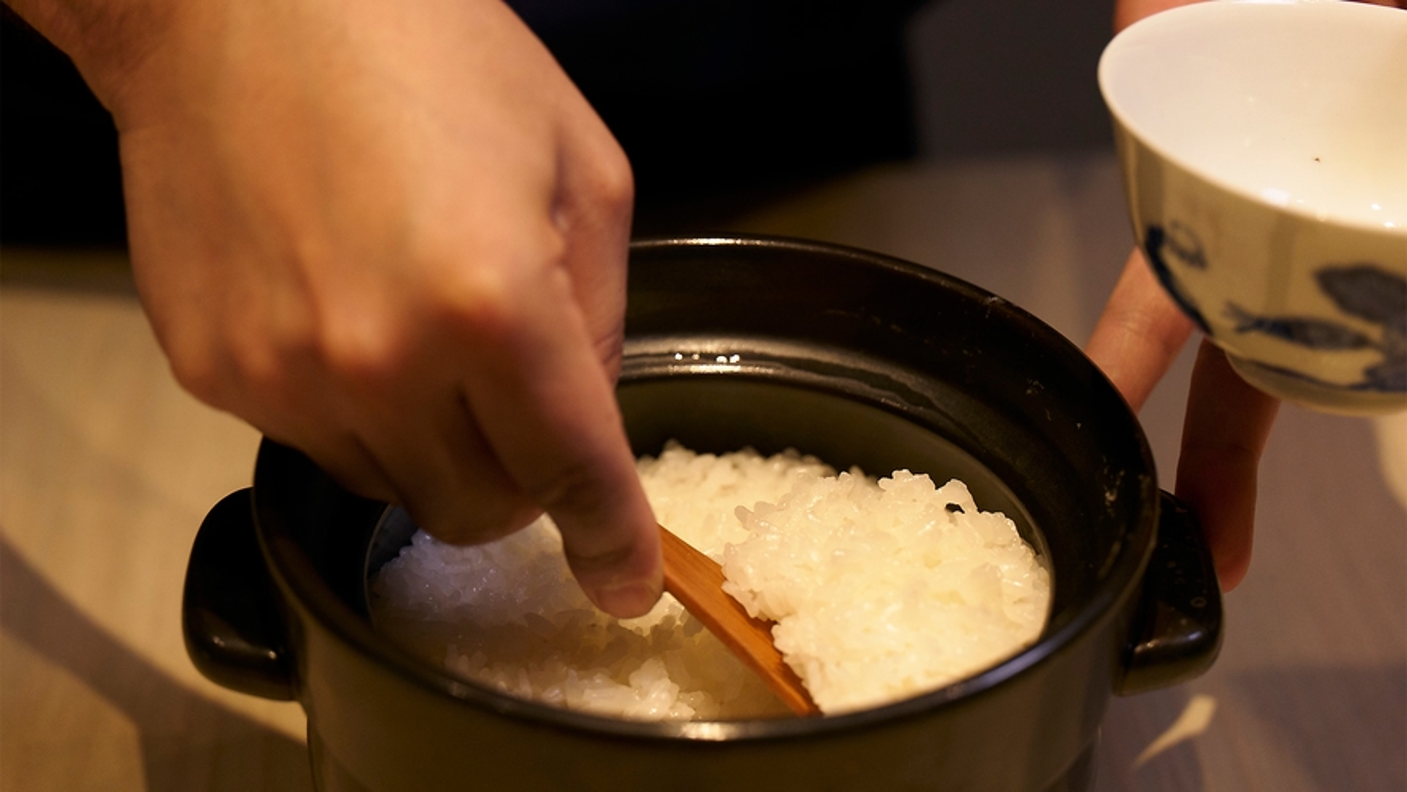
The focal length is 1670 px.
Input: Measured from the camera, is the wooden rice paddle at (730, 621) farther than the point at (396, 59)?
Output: yep
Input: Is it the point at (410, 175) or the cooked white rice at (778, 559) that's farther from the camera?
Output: the cooked white rice at (778, 559)
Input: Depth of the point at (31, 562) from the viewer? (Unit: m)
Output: 0.462 m
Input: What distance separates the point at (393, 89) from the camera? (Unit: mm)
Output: 275 mm
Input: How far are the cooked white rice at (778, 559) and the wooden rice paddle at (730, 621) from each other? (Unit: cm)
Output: 1.8 cm
